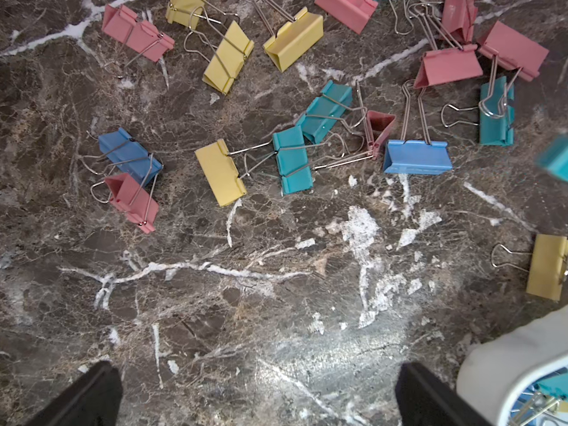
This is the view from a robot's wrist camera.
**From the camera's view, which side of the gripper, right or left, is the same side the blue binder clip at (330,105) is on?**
right

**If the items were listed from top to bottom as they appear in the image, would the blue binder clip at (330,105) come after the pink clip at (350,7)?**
yes

